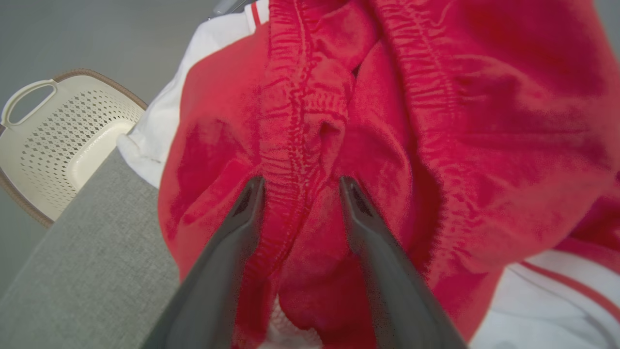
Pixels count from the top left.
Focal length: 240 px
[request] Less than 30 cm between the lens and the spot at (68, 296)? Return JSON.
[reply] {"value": true}
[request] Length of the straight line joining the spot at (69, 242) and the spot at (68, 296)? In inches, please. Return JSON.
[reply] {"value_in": 1.4}
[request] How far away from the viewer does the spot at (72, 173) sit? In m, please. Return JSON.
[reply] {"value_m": 0.508}
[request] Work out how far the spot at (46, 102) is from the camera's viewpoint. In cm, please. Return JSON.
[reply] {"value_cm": 44.4}
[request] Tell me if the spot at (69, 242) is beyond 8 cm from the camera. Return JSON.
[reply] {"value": true}
